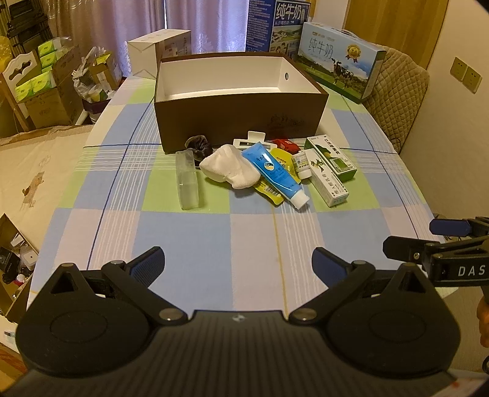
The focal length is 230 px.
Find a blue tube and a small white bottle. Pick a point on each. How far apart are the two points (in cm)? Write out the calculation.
Blue tube: at (275, 177), depth ~ 38.7 cm
Small white bottle: at (301, 163), depth ~ 40.5 cm
Gap across the image ~ 5.9 cm
Depth gap = 40.5 - 38.7 = 1.8 cm
Total distance = sqrt(gap across the image**2 + depth gap**2) = sqrt(5.9**2 + 1.8**2) = 6.2 cm
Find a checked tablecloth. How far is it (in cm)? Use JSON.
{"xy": [214, 238], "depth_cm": 34.2}
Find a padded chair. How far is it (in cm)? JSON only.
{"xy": [397, 101], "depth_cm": 79.6}
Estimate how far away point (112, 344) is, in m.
0.04
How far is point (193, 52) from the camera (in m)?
1.41
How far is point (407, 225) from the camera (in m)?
0.37
